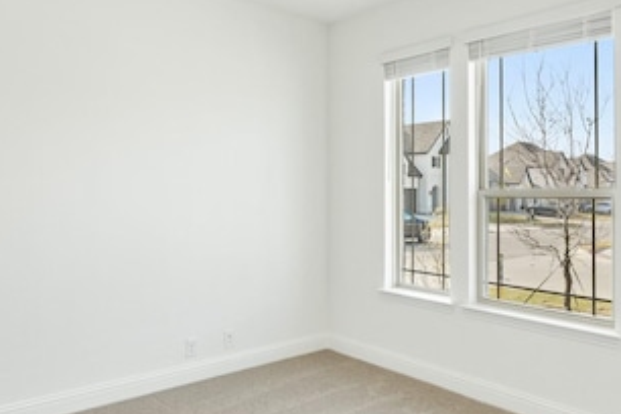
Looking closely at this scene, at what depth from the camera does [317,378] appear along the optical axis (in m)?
4.14

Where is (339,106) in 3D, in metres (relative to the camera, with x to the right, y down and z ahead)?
(0.25, -0.84, 4.79)

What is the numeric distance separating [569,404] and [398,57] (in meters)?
2.56

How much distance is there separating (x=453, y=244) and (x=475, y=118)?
0.87m

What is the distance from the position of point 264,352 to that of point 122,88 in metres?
2.20

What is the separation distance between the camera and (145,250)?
12.6 feet

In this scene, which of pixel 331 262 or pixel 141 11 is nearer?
pixel 141 11

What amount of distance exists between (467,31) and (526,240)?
1.42m

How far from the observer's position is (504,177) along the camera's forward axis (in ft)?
12.4

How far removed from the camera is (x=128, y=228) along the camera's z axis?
12.3 feet

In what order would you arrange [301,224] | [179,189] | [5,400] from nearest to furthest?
1. [5,400]
2. [179,189]
3. [301,224]

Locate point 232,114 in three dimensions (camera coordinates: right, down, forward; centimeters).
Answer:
(-58, -69, 428)

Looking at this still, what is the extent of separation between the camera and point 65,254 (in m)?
3.49

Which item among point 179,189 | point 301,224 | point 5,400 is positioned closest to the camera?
point 5,400

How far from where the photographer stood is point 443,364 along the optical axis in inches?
156

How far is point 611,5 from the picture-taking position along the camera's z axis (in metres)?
3.04

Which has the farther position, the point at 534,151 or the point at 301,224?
the point at 301,224

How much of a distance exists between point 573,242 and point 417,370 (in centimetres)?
143

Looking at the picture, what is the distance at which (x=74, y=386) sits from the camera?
139 inches

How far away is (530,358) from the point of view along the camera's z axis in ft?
11.3

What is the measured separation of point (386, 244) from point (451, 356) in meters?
0.98

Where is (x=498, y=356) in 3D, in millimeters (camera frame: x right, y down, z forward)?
(1180, 931, 3621)
